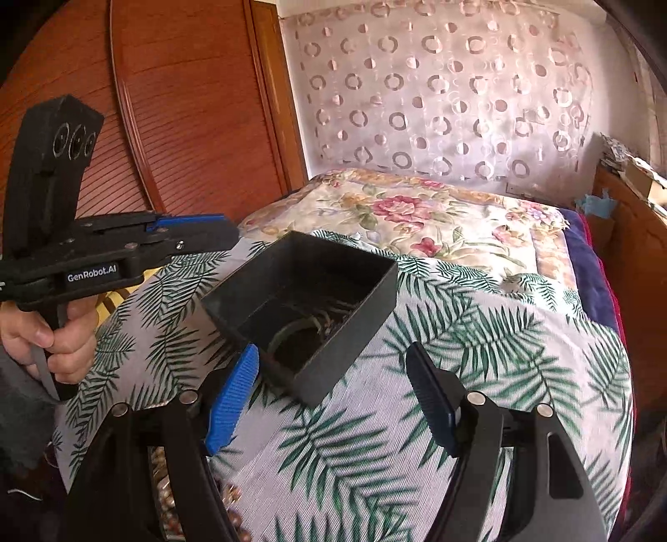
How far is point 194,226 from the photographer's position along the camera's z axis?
0.428 feet

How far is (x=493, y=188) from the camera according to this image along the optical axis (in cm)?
156.0

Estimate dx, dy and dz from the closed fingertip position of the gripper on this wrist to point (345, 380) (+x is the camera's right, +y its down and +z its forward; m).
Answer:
(0.009, 0.042, 0.063)

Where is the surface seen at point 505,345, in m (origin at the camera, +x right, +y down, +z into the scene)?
(0.152, 0.057, 0.184)

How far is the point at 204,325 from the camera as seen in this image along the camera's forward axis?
10.40 inches

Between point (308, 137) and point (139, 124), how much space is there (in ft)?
5.615

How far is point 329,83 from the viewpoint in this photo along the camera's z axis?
1616 millimetres

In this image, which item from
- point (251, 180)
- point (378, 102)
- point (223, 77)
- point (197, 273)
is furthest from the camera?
point (378, 102)

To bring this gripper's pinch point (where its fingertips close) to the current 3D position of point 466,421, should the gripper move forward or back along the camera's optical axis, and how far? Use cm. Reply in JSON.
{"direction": "back", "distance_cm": 6.5}

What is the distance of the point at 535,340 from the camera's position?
17.7 centimetres

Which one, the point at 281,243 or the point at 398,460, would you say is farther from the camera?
the point at 281,243

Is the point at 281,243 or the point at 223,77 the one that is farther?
the point at 223,77

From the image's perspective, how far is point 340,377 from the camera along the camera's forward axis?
19.1 centimetres

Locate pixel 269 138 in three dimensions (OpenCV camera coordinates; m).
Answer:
(-0.321, -0.726, 1.136)

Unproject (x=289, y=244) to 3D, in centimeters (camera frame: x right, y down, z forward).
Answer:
(-4.6, -3.9, 27.3)

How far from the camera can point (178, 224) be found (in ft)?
0.414

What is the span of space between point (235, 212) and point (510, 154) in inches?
71.46

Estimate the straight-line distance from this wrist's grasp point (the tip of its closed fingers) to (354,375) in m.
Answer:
0.079

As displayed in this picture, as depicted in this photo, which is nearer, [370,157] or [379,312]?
[379,312]

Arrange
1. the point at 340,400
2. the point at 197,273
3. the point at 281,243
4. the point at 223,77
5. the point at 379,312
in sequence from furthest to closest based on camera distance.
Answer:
1. the point at 223,77
2. the point at 197,273
3. the point at 281,243
4. the point at 379,312
5. the point at 340,400

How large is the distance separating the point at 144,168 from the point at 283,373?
913mm

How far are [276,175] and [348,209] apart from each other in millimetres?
496

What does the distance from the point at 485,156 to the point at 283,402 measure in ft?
6.463

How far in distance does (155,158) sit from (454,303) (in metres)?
0.986

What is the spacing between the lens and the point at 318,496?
0.409 feet

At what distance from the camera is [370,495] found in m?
0.121

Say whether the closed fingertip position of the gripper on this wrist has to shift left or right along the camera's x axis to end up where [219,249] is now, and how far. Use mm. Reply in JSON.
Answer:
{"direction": "left", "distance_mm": 71}
